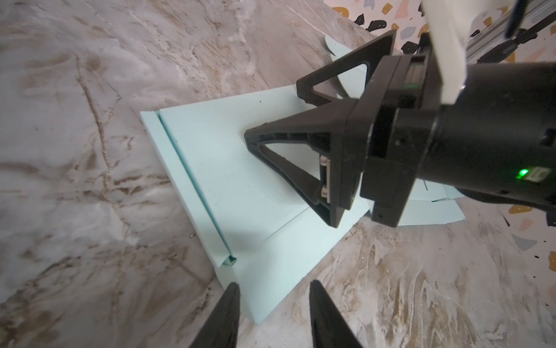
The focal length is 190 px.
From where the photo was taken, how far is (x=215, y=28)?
0.230 metres

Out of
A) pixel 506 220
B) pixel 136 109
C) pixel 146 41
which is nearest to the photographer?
pixel 136 109

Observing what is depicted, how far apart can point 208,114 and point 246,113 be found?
3.0 cm

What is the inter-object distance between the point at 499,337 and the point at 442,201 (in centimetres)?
19.6

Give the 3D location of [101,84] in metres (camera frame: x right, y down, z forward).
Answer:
(-0.135, -0.072, 0.153)

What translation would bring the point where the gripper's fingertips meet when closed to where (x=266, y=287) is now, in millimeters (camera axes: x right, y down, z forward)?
(-4, 10, 28)

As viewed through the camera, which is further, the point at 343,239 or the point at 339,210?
the point at 343,239

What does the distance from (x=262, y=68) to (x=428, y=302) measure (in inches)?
13.47

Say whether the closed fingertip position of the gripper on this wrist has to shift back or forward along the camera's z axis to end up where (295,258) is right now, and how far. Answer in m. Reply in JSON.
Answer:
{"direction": "forward", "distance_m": 0.042}

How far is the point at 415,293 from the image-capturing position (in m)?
0.238

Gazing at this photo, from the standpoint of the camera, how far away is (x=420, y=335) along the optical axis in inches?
8.65

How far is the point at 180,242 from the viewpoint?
0.466 feet

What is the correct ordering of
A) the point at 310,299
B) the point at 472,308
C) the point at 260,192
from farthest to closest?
the point at 472,308 > the point at 260,192 > the point at 310,299

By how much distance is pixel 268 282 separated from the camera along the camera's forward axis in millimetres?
124

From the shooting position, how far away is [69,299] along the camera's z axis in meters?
0.108

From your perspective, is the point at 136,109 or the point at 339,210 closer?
the point at 339,210

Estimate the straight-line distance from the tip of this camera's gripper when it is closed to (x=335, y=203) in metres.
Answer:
0.053

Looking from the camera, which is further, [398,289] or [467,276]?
[467,276]

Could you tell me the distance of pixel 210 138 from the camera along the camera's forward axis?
135mm

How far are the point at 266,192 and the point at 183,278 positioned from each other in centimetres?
8.0

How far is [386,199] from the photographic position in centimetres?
9.6

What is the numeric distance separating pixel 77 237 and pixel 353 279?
0.742 ft

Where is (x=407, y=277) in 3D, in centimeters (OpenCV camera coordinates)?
(16.4, 10.8, 24.1)

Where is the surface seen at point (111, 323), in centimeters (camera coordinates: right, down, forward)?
(-9.4, 7.5, 11.3)

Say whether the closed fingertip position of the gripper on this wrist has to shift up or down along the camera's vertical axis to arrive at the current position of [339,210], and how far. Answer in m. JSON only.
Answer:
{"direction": "up", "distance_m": 0.036}

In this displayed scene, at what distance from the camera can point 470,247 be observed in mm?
341

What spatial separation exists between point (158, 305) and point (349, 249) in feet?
0.588
